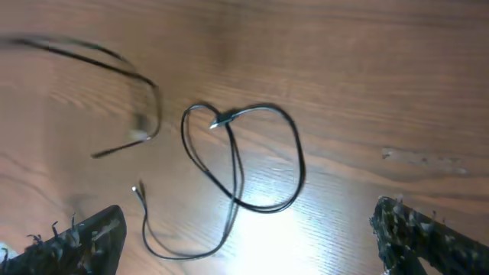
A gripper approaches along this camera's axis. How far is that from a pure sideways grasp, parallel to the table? 66 degrees
